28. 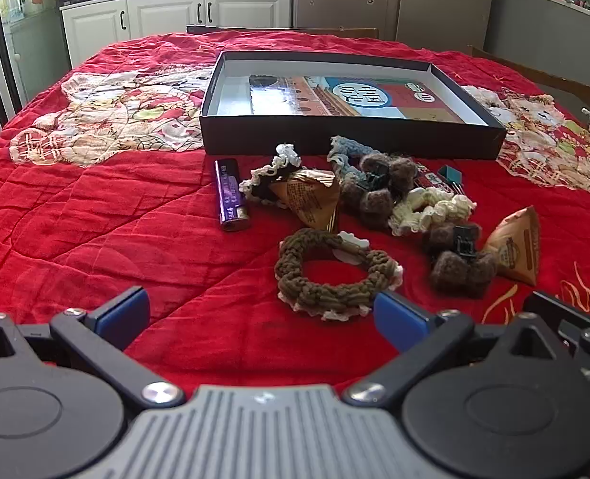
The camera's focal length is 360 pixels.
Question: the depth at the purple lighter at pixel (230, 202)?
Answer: 0.261 m

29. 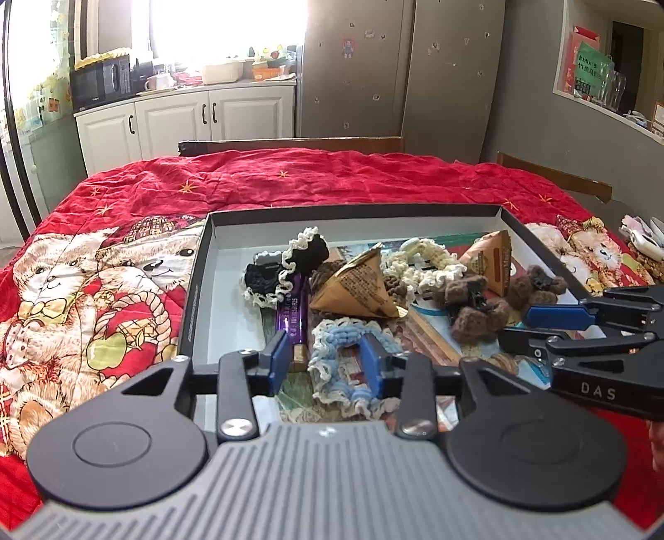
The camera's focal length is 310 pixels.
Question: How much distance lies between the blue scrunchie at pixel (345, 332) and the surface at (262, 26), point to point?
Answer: 2.043 m

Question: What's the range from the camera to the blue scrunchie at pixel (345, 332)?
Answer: 0.182 m

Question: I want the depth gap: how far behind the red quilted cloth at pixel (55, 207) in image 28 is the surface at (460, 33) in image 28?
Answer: 1.048 m

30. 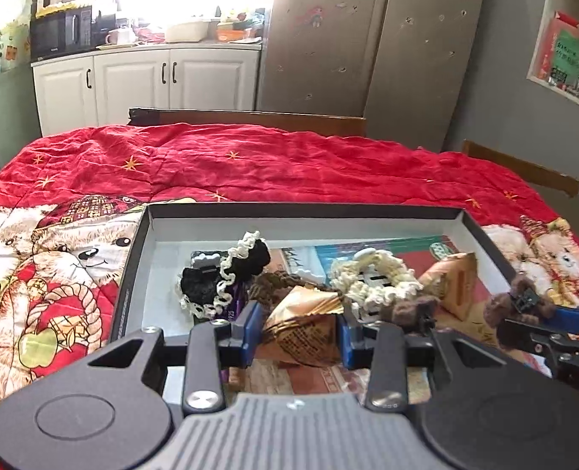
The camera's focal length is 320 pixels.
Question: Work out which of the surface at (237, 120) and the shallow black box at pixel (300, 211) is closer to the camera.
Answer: the shallow black box at pixel (300, 211)

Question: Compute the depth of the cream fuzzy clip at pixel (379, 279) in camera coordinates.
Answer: 0.246 m

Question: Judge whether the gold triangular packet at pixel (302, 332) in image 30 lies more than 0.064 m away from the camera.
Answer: yes

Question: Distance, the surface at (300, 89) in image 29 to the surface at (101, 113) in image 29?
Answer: 1.200 m

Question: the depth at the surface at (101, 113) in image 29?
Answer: 1.255 m

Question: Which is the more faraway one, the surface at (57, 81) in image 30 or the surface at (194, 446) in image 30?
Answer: the surface at (57, 81) in image 30

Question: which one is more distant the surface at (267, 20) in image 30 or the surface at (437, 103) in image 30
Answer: the surface at (437, 103) in image 30

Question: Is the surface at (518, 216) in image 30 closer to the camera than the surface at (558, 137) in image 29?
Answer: yes

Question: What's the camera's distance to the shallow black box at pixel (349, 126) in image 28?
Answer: 0.309 m

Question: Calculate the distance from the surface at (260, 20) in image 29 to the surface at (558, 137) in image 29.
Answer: 1.777 m

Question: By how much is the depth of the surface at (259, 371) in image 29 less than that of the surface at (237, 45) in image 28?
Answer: 0.479 m

